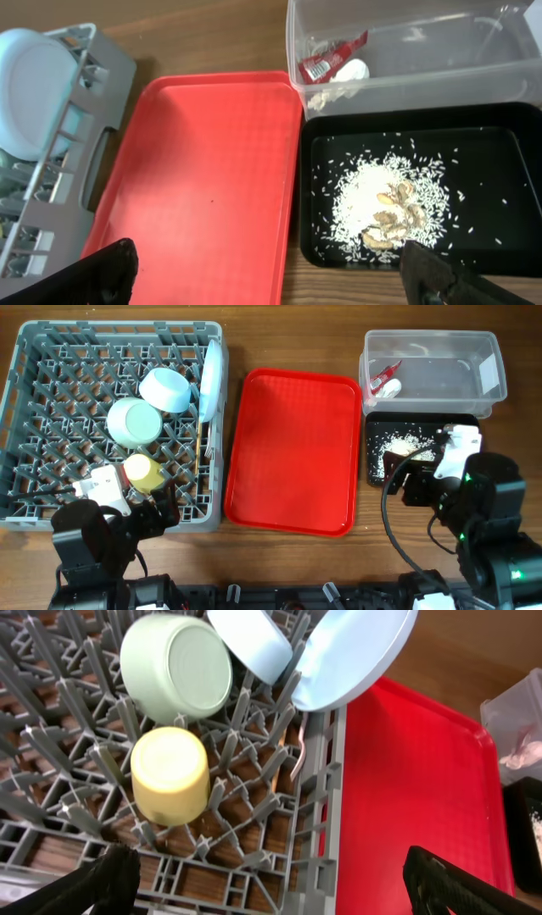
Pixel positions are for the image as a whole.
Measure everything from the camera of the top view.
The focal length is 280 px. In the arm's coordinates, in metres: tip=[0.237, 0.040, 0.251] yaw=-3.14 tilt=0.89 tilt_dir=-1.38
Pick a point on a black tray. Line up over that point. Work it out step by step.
Black tray: pixel (508, 144)
Spot straight below the gripper: (316, 272)
Offset right in the image ~ 0.238 m
Offset up in the image ~ 0.142 m
Image right, in the arm's axes = (cos(yaw), sin(yaw)) = (cos(-3.14), sin(-3.14)) = (-1.000, -0.002)
Image up, in the arm's axes = (-sin(yaw), cos(yaw)) = (0.002, -1.000)
Move = offset right * image right + offset up * image up = 0.238 * (-1.000, -0.002) + 0.142 * (0.002, -1.000) = (-0.238, -0.142) m
New position = tip + move = (0.237, 0.040) + (-0.238, -0.142) = (-0.001, -0.102) m
Length of the move = sqrt((-0.238)**2 + (-0.142)**2) = 0.277 m
Lined up to begin with (within 0.02 m)? 0.277 >= 0.02, so no
